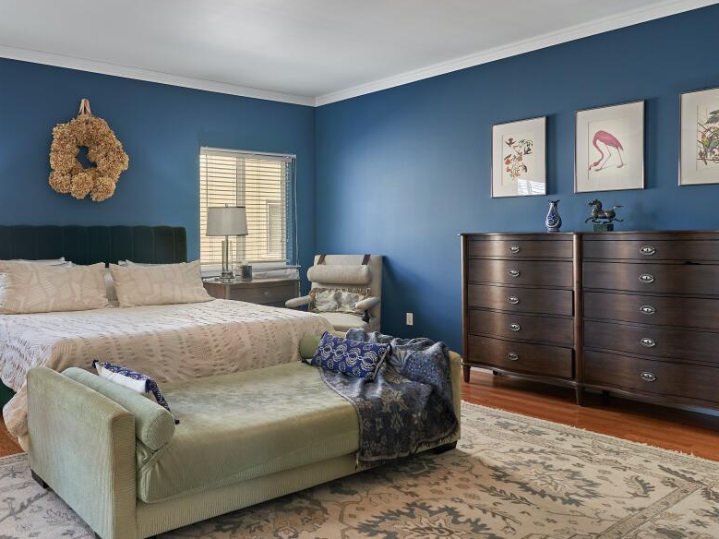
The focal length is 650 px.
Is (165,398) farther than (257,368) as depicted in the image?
No

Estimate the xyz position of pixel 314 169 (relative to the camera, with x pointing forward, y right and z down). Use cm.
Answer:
(729, -53, -111)

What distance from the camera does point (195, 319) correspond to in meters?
3.92

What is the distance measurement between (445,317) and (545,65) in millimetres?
2221

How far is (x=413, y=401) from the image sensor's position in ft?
10.6

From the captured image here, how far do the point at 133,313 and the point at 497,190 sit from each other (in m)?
3.25

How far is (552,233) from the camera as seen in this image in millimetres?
4911

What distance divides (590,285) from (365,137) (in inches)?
115

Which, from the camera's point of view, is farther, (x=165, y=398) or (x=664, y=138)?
(x=664, y=138)

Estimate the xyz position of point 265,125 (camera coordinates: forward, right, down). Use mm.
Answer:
(6797, -1004, -1507)

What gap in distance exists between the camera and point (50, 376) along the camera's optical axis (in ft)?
8.63

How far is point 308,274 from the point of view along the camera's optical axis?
6.47 metres

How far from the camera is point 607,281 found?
4693mm

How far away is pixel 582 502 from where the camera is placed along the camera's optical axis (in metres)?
3.02

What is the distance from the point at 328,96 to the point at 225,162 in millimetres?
1386

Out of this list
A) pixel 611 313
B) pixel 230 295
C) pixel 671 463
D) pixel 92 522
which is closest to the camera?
pixel 92 522

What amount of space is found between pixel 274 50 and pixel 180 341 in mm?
2842

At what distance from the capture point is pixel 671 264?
4424mm

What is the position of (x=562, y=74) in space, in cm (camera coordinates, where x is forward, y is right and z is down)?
(546, 151, -149)

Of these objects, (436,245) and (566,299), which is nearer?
(566,299)

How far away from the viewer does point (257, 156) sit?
6758 mm

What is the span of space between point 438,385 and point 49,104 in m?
3.91

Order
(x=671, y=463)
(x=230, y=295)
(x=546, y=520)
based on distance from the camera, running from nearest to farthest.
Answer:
1. (x=546, y=520)
2. (x=671, y=463)
3. (x=230, y=295)
